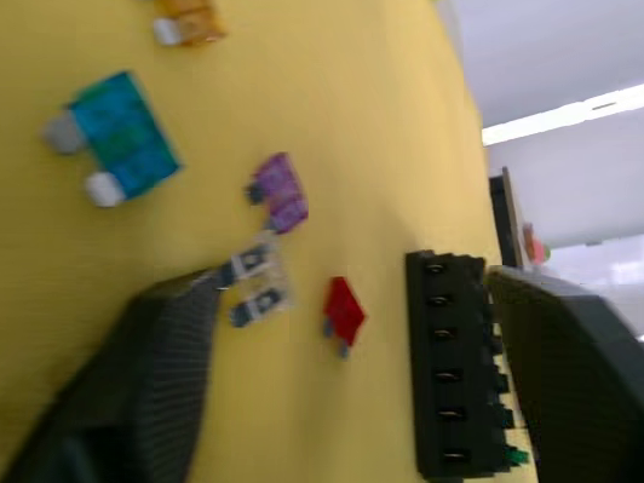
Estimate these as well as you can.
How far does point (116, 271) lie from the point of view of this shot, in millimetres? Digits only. 76
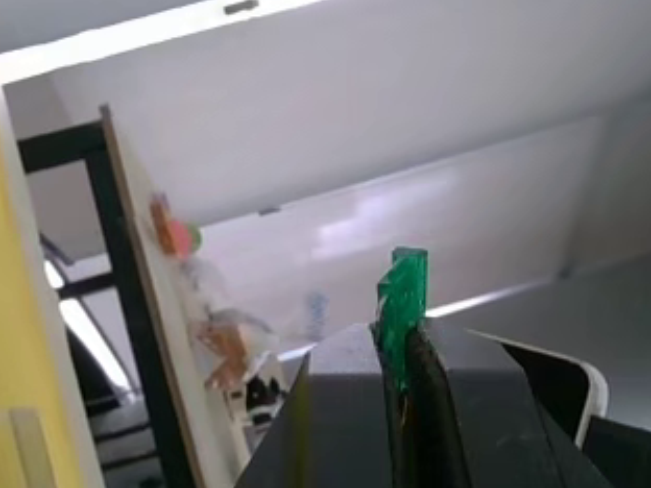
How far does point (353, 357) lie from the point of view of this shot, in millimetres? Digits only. 85
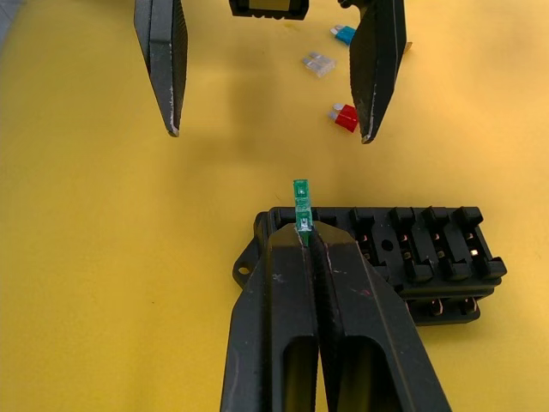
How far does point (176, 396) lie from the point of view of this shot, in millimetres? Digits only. 113
